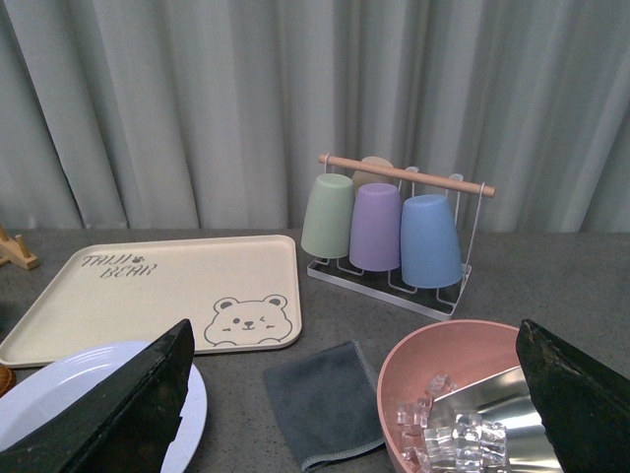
Give an estimate of the distance between the point at (462, 91) and the point at (457, 37).
a: 31 centimetres
b: 4 centimetres
c: 8 centimetres
d: 16 centimetres
c
Give an estimate of the distance between the point at (227, 349) and the point at (229, 48).
a: 67 centimetres
b: 29 centimetres
c: 44 centimetres
c
Give an estimate of the distance between the point at (314, 125) and the point at (553, 291).
a: 47 centimetres
b: 8 centimetres
c: 15 centimetres
d: 26 centimetres
a
how far away is the point at (553, 291) from the camera in this shot
a: 59 centimetres
b: 23 centimetres
c: 14 centimetres
d: 37 centimetres
a
Which object lies further away from the lens, the point at (227, 349) or the point at (229, 48)?
a: the point at (229, 48)
b: the point at (227, 349)
a
Compute the depth of the point at (314, 125) in camera coordinates.
a: 293 centimetres
b: 68 centimetres
c: 110 centimetres
d: 180 centimetres
b
Quick one: depth of the point at (466, 18)?
a: 109 centimetres
b: 59 centimetres
b
